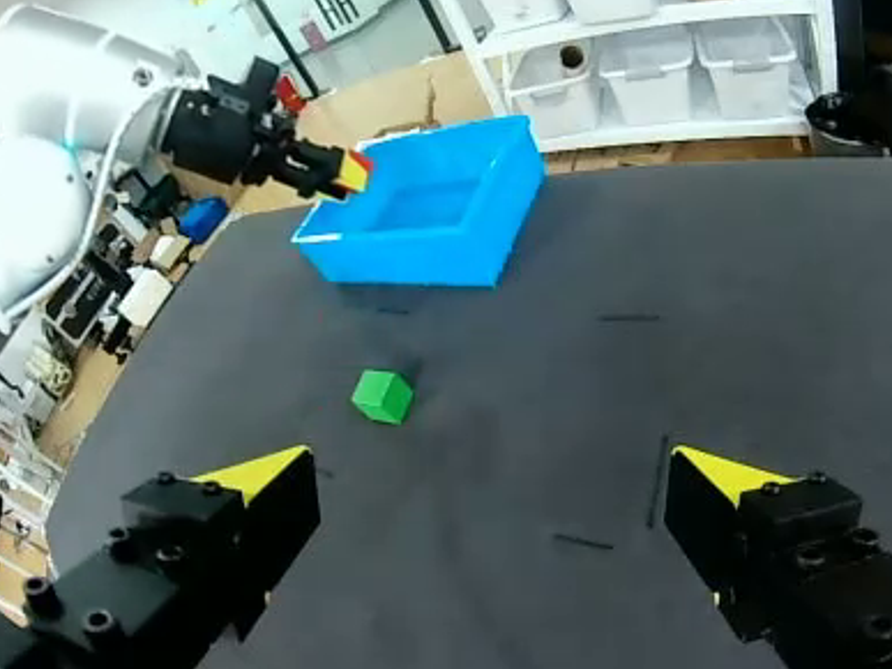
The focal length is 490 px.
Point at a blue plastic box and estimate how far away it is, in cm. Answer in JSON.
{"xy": [439, 213], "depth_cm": 52.9}
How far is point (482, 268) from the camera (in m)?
0.403
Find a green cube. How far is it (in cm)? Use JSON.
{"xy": [383, 393], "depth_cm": 34.4}
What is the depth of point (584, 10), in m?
1.210
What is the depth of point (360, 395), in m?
0.353
